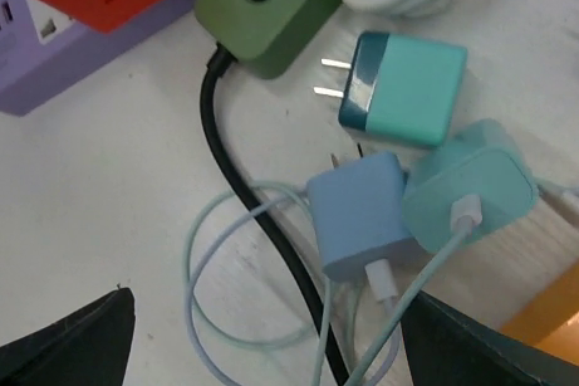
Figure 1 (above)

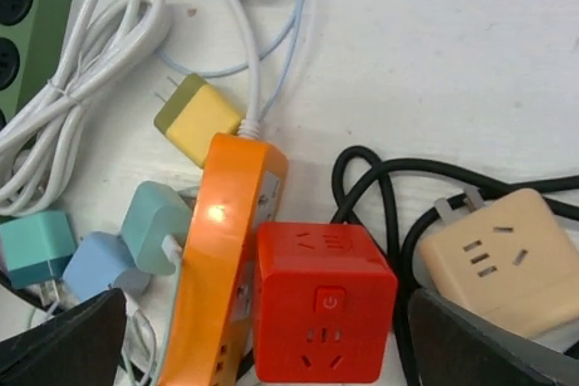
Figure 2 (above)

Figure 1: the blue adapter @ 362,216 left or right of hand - right
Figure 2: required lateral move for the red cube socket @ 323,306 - right
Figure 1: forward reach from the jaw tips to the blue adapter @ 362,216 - 0.06 metres
